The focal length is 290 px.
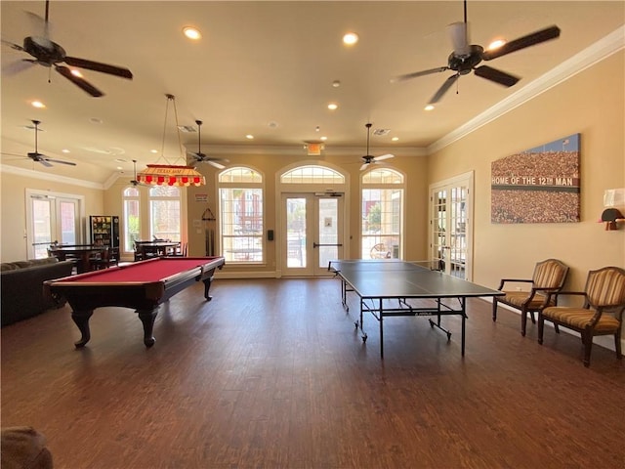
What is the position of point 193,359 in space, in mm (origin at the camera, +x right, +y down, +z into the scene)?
(-1221, 1281, 2977)

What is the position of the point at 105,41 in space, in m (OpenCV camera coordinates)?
(-2.21, -2.06, 3.09)

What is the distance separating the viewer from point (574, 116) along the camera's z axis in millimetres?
3469

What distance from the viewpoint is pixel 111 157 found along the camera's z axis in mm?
8703

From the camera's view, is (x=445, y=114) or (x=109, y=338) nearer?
(x=109, y=338)

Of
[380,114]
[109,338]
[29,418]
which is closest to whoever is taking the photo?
[29,418]

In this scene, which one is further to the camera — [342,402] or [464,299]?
[464,299]

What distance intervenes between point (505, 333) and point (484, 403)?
69.4 inches

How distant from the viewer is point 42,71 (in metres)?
3.66

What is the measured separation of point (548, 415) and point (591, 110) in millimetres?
3300

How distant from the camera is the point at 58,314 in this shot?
445cm

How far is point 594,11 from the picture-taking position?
2.64 m

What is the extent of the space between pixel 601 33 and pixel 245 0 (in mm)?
3547

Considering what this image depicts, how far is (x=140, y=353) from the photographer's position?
10.2ft

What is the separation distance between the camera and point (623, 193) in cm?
296

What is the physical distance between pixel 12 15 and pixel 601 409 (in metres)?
5.98

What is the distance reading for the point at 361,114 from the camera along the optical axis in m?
5.10

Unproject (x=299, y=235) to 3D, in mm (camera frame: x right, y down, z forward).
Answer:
(-342, 38, 7496)

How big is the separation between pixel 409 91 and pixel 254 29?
237cm

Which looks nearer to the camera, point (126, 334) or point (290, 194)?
point (126, 334)

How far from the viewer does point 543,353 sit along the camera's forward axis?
10.1 feet

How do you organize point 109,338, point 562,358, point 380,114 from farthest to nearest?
1. point 380,114
2. point 109,338
3. point 562,358

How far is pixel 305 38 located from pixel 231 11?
0.77 metres
